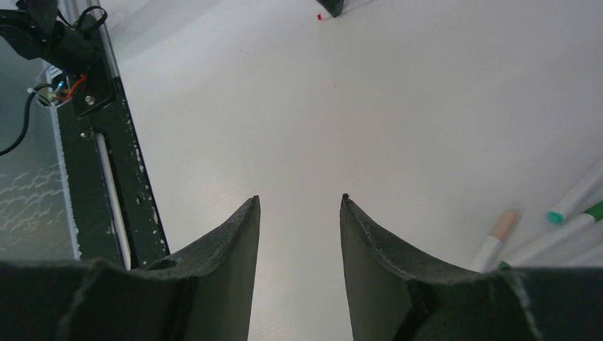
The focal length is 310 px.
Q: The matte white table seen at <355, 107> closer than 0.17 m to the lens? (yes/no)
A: No.
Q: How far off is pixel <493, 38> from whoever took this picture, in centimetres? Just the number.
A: 35.3
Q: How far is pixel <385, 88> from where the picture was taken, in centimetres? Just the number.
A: 36.9
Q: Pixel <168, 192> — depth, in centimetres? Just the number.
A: 40.0
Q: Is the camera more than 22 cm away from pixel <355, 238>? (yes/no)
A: No.
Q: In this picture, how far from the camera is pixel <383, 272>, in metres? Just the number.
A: 0.070
